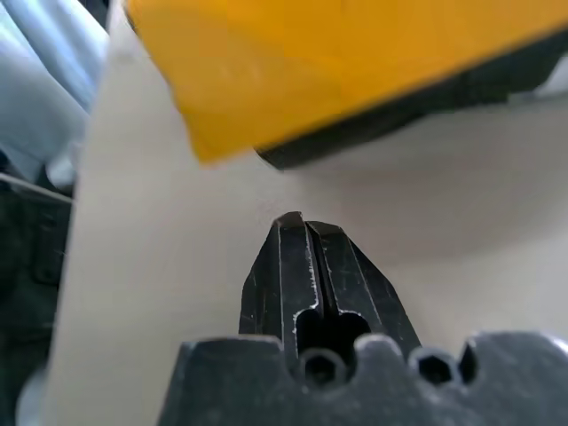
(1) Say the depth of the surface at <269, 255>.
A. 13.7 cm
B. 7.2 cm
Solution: B. 7.2 cm
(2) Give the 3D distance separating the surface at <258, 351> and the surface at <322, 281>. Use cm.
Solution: 2.0 cm
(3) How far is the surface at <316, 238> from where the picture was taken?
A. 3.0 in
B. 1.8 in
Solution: A. 3.0 in
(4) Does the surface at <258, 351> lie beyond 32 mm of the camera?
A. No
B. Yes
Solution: B. Yes
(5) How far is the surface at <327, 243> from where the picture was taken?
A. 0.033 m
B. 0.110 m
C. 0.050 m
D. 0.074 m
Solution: D. 0.074 m
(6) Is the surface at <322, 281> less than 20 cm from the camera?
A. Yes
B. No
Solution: A. Yes
